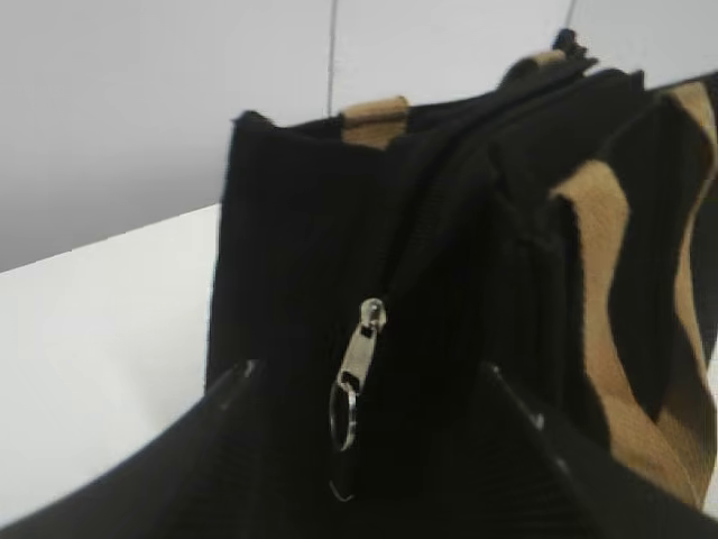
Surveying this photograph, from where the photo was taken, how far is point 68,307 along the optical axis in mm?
375

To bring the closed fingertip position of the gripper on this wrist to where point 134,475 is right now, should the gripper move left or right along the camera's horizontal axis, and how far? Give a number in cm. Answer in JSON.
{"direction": "left", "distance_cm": 3.3}

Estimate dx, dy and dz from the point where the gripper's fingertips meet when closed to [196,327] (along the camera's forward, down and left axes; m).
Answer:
(0.243, 0.016, 0.111)

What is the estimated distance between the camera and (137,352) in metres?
0.343

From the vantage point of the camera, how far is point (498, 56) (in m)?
0.754

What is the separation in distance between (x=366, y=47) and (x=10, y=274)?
1.332 ft

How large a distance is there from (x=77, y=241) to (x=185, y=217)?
101 mm

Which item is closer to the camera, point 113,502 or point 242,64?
point 113,502

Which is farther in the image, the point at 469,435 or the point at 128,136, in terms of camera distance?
the point at 128,136

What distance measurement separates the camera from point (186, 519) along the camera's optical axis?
70 millimetres

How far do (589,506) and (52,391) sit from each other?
32.1cm

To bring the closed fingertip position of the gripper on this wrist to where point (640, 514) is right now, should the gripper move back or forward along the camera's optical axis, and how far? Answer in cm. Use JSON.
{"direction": "back", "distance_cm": 5.3}

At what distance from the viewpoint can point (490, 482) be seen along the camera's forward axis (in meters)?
0.103

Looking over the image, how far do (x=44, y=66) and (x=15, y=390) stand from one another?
24.4cm

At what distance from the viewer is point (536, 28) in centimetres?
78.0

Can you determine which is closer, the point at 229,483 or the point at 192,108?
the point at 229,483

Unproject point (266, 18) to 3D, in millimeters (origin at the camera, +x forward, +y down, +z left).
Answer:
(514, -218, 89)

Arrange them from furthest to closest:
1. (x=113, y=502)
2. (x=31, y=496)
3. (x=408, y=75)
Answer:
(x=408, y=75) → (x=31, y=496) → (x=113, y=502)

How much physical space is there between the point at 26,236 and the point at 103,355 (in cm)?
18.7

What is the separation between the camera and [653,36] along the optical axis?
0.701 m

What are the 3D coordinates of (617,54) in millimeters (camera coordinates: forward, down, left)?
(737, -265, -339)

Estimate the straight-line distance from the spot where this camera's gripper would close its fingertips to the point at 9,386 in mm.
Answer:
283

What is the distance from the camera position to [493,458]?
0.102m

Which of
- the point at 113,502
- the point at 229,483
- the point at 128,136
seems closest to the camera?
the point at 113,502

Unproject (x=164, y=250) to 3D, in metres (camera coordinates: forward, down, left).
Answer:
(0.436, -0.002, 0.156)

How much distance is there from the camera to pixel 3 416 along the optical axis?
29.7 centimetres

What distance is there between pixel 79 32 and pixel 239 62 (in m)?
0.139
